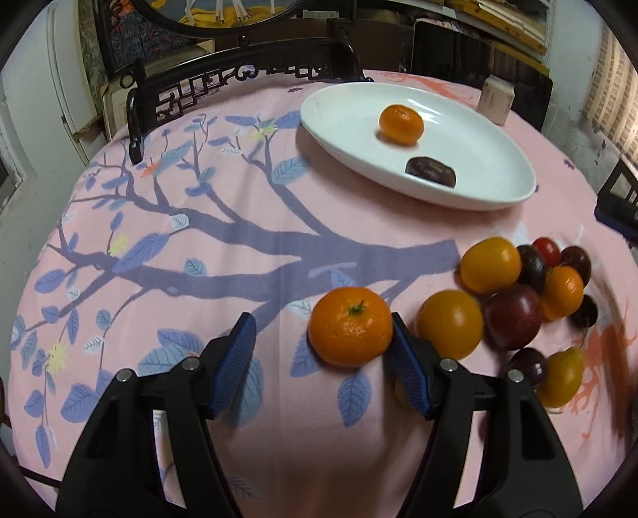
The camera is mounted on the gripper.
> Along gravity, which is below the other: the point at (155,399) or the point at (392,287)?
point at (392,287)
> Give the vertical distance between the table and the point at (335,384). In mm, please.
0
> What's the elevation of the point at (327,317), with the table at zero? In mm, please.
24
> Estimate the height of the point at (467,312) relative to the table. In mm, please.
28
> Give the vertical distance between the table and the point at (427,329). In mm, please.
20
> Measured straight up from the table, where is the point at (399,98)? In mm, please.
17
